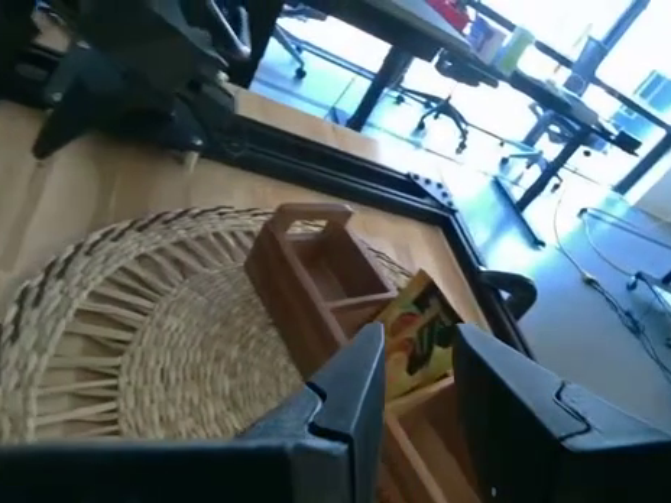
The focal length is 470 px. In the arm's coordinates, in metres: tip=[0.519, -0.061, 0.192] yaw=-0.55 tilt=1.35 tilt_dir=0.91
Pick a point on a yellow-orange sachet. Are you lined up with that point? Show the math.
Yellow-orange sachet: at (420, 307)
Going straight down, the gripper lands: below the picture
Error right in the picture ≈ 0.075 m
Error up in the picture ≈ 0.174 m
Picture right, in the arm's axes = (cos(yaw), sin(yaw)) = (cos(-0.55), sin(-0.55)) = (0.853, -0.523)
Picture up, in the arm's axes = (-sin(yaw), cos(yaw)) = (0.523, 0.853)
Move = error right × picture right + error up × picture up = 0.075 × (0.853, -0.523) + 0.174 × (0.523, 0.853) = (0.155, 0.109) m
Goal = tip + move = (0.519, -0.061) + (0.155, 0.109) = (0.674, 0.048) m
Length of the move = √(0.155² + 0.109²) = 0.189 m
Lined up (within 0.02 m)? 0.189 ≥ 0.02, so no
